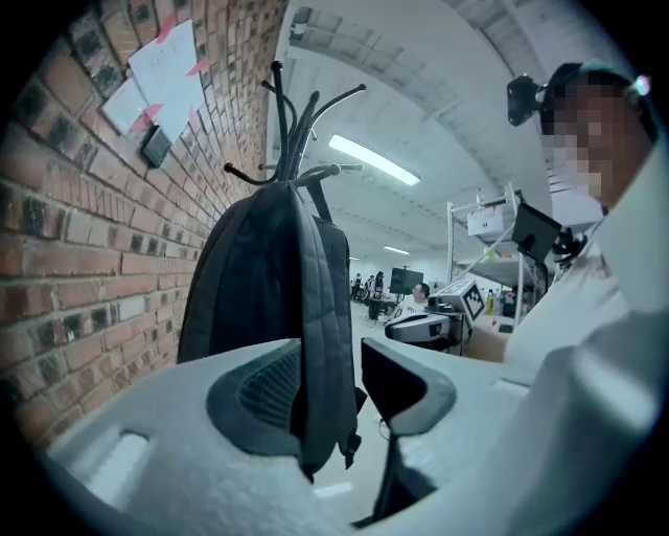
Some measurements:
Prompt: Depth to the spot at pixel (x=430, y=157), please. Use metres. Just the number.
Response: 1.665

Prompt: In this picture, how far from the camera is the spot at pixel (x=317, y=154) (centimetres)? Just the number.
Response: 205.9

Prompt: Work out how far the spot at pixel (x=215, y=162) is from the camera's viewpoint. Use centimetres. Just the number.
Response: 57.4

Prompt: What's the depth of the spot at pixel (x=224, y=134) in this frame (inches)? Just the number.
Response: 21.1

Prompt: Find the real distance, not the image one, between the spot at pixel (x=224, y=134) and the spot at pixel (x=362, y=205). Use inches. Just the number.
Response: 125.7

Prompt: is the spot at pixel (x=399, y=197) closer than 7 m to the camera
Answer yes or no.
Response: yes

